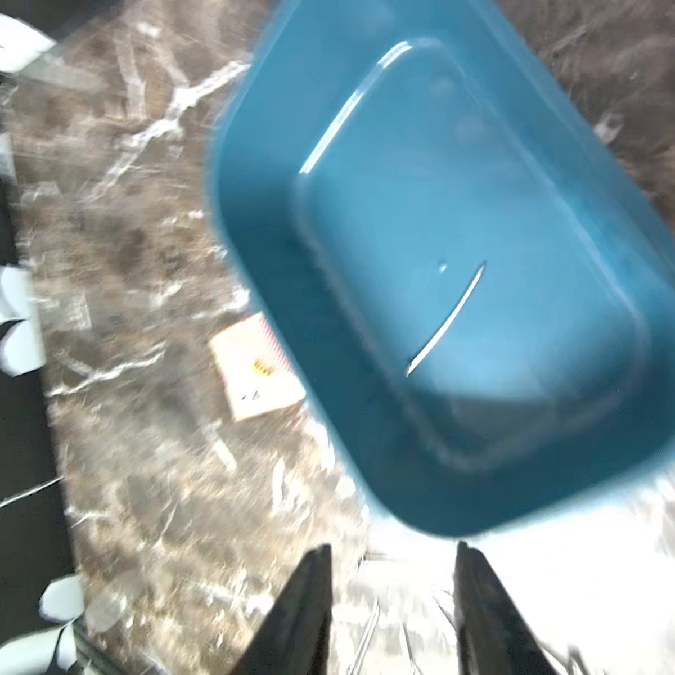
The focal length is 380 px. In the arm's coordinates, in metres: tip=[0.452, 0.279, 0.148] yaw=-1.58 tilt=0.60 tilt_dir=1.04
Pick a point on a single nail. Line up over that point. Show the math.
Single nail: pixel (435, 340)
Where the gripper would land: (517, 405)
Gap right in the picture ≈ -0.050 m
Gap up in the picture ≈ 0.031 m
Picture right, in the arm's axes = (cos(yaw), sin(yaw)) = (cos(-1.58), sin(-1.58)) = (-0.009, -1.000)
Picture up, in the arm's axes = (-sin(yaw), cos(yaw)) = (1.000, -0.009)
Move = gap right · picture right + gap up · picture up = -0.050 · (-0.009, -1.000) + 0.031 · (1.000, -0.009) = (0.031, 0.050) m
Goal = tip + move = (0.452, 0.279) + (0.031, 0.050) = (0.483, 0.329) m
Length of the move = √(0.031² + 0.050²) = 0.059 m
Lined up to begin with (within 0.02 m)? 0.059 ≥ 0.02, so no
